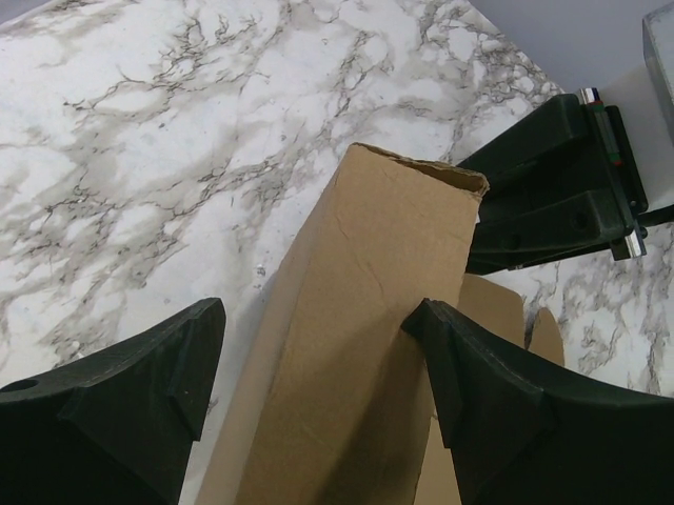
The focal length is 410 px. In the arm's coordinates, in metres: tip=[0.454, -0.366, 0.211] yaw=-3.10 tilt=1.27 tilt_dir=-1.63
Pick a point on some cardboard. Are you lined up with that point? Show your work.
Cardboard: pixel (333, 389)
Spot straight below the gripper: (321, 309)
Error right in the image ≈ 0.004 m
Error up in the image ≈ -0.028 m
Image right, in the arm's axes = (cos(yaw), sin(yaw)) = (cos(-3.10), sin(-3.10)) = (-0.999, -0.042)
Image up, in the arm's axes = (-sin(yaw), cos(yaw)) = (0.042, -0.999)
Move = error right * image right + error up * image up = 0.004 * (-0.999, -0.042) + (-0.028) * (0.042, -0.999) = (-0.005, 0.028) m
Goal = tip + move = (0.454, -0.366) + (-0.005, 0.028) = (0.449, -0.338) m
Length of the move = sqrt((-0.005)^2 + 0.028^2) = 0.028 m
Lined up (within 0.02 m)? 0.028 >= 0.02, so no
